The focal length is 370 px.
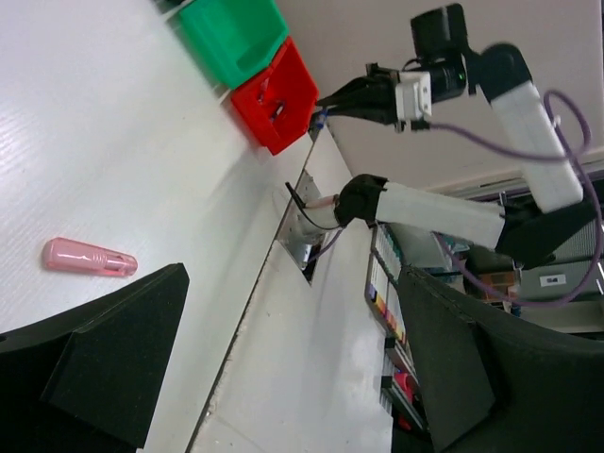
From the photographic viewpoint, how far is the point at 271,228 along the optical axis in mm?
620

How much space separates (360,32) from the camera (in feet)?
2.48

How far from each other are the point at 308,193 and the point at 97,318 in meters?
0.67

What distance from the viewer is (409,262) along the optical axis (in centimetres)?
124.8

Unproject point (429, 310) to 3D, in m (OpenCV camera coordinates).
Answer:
(0.038, 0.025, 0.111)

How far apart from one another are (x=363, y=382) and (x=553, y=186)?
1.806 feet

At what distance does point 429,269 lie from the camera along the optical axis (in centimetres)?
126.2

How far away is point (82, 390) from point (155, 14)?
1.739 feet

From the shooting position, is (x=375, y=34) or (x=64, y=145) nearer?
(x=64, y=145)

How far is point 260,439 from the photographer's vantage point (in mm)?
492

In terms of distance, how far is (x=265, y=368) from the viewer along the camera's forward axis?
1.743 ft

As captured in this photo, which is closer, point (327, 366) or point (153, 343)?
point (153, 343)

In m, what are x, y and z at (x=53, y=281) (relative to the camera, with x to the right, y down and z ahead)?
(-0.216, 0.047, 0.313)

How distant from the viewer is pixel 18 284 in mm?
291

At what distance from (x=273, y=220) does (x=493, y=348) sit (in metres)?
0.56

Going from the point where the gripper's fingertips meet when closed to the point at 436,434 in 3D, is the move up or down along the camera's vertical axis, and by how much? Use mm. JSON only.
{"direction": "down", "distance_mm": 42}

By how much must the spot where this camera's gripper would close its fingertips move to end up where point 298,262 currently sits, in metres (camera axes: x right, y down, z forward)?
(-0.006, 0.046, 0.521)

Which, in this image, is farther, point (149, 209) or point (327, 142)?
point (327, 142)

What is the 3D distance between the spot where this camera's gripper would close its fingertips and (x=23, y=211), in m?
0.28

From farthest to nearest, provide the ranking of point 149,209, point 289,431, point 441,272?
1. point 441,272
2. point 289,431
3. point 149,209

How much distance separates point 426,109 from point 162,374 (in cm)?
41.8

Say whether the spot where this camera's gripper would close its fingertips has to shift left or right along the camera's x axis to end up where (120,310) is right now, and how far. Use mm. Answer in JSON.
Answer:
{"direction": "left", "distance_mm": 43}

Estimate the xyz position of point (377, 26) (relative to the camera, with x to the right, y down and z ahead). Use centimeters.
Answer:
(14.4, -40.5, 74.3)

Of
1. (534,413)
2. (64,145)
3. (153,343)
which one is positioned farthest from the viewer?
(64,145)

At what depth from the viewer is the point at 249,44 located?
65.2cm

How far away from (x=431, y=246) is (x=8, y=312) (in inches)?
42.44

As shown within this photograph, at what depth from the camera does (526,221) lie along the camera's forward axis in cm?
52.3
